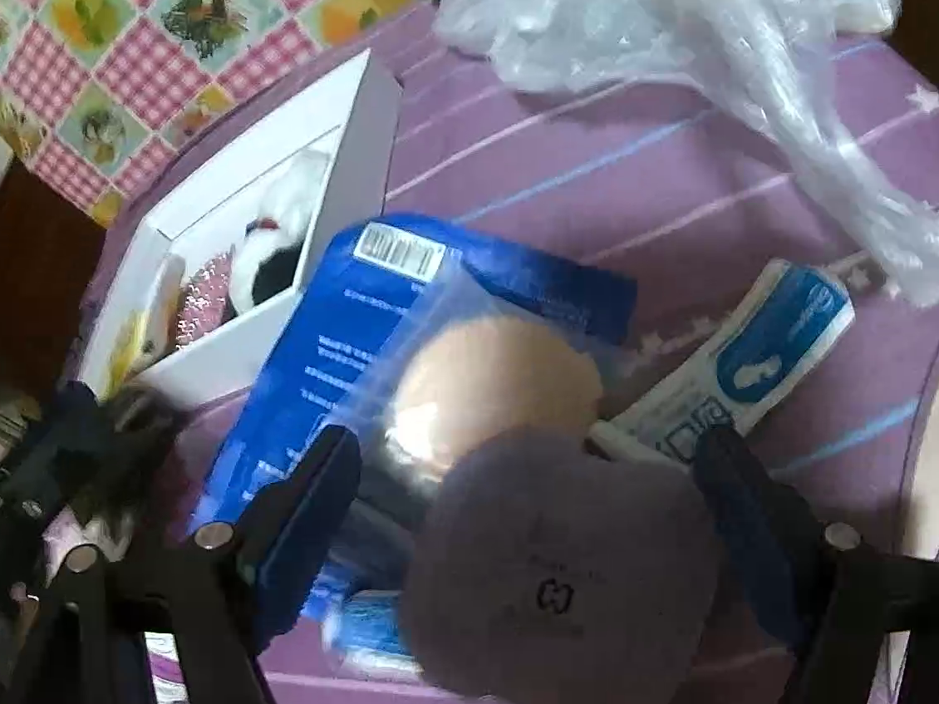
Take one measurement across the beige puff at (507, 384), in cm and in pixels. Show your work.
Actual size: about 5.3 cm
Edge pixels: (391, 416), (593, 361)
Size in pixels = sqrt((593 - 391)^2 + (416 - 361)^2) = 209 px
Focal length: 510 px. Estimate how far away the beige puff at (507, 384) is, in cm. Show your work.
Distance = focal length * actual size / size in pixels = 510 * 5.3 / 209 = 12.9 cm
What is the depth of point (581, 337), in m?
0.143
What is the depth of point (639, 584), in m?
0.085
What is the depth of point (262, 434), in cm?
12.8
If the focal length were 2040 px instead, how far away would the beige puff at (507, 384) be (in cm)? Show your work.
Distance = focal length * actual size / size in pixels = 2040 * 5.3 / 209 = 51.7 cm
